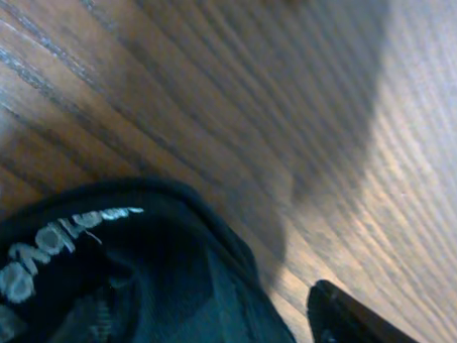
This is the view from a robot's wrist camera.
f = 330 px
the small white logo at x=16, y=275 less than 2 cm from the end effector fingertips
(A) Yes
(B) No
B
